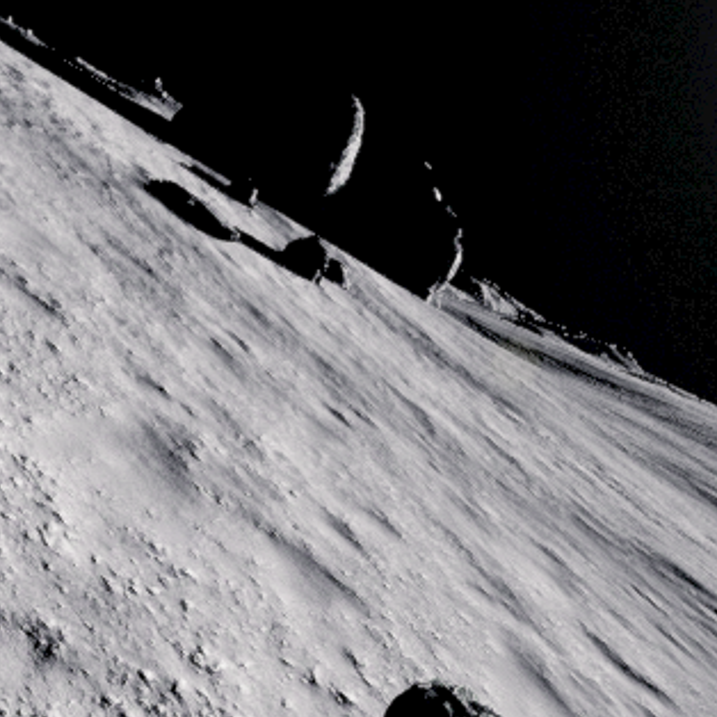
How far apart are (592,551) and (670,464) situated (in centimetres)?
2902

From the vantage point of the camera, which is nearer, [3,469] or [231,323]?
[3,469]

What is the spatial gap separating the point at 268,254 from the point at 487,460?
10347mm

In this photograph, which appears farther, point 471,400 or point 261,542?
point 471,400

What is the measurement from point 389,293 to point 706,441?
39.3 meters

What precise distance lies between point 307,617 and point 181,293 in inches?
296

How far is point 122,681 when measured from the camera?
3.51 m

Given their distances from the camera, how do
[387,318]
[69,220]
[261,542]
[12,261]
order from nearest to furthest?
[261,542]
[12,261]
[69,220]
[387,318]

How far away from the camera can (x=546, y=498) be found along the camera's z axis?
1610cm

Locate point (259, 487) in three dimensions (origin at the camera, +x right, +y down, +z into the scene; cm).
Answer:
(-92, 124, 676)

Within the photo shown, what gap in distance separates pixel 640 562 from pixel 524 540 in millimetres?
5946

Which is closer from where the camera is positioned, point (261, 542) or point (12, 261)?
point (261, 542)

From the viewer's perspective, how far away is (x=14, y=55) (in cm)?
2403

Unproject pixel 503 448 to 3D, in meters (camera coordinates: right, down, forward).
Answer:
(3.83, 2.45, 18.99)

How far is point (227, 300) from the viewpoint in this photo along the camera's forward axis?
44.3 feet

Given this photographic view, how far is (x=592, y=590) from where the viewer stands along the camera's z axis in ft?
36.6

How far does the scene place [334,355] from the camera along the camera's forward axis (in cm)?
1550

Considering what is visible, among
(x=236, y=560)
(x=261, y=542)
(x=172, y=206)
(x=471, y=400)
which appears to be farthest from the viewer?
(x=471, y=400)

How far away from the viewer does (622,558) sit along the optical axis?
1507 centimetres

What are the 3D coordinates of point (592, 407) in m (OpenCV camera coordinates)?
(15.17, 3.38, 46.91)

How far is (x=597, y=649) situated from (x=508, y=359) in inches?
1494

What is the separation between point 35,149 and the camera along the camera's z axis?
13867 mm

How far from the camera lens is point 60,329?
716 cm
